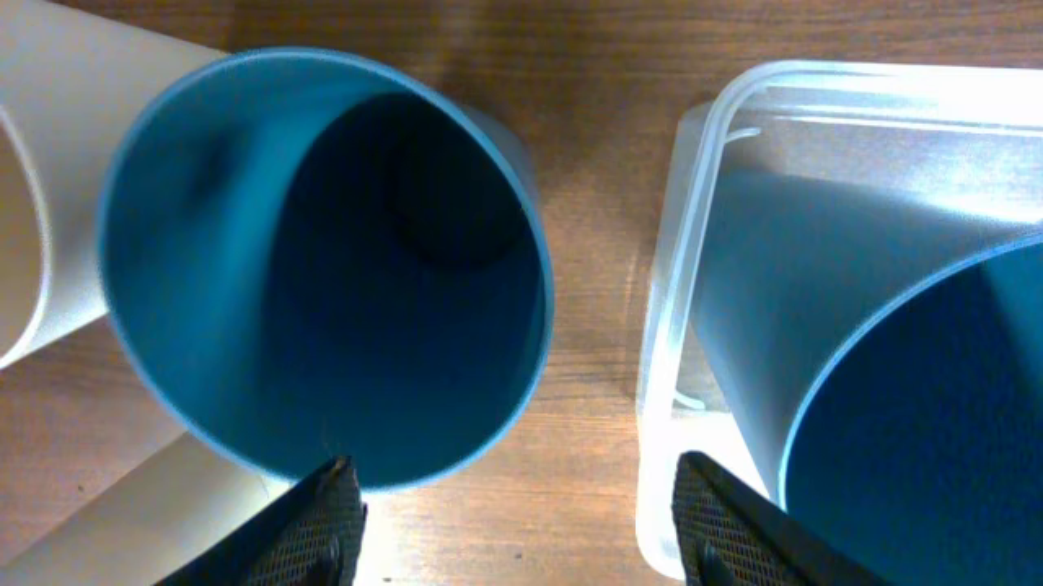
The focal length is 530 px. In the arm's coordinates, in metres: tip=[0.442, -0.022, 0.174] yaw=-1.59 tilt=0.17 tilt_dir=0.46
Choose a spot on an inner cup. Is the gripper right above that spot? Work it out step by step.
Inner cup: at (913, 406)
Spot straight below the gripper: (524, 438)
Offset right in the image: about 0.114 m
Offset up in the image: about -0.019 m, ignoring height (the point only appears above the landing spot because of the viewpoint)
Image right, in the arm's axes = (cos(yaw), sin(yaw)) = (cos(-1.59), sin(-1.59)) = (-0.019, -1.000)
Image up, in the arm's axes = (-sin(yaw), cos(yaw)) = (1.000, -0.019)
Move = offset right * image right + offset up * image up = 0.114 * (-0.019, -1.000) + (-0.019) * (1.000, -0.019) = (-0.021, -0.114) m
New position = tip + move = (0.442, -0.022) + (-0.021, -0.114) = (0.421, -0.136) m
Distance to move = sqrt((-0.021)^2 + (-0.114)^2) = 0.116 m
Lined up (within 0.02 m)? 0.116 >= 0.02, so no
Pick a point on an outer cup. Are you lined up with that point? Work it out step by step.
Outer cup: at (326, 259)
Spot straight below the gripper: (524, 438)
Offset right in the image: about -0.078 m
Offset up in the image: about 0.014 m
Image right, in the arm's axes = (cos(yaw), sin(yaw)) = (cos(-1.59), sin(-1.59)) = (-0.019, -1.000)
Image up, in the arm's axes = (-sin(yaw), cos(yaw)) = (1.000, -0.019)
Move = offset right * image right + offset up * image up = -0.078 * (-0.019, -1.000) + 0.014 * (1.000, -0.019) = (0.015, 0.078) m
New position = tip + move = (0.442, -0.022) + (0.015, 0.078) = (0.457, 0.056) m
Distance to move = sqrt(0.015^2 + 0.078^2) = 0.079 m
Lined up (within 0.02 m)? 0.079 >= 0.02, so no
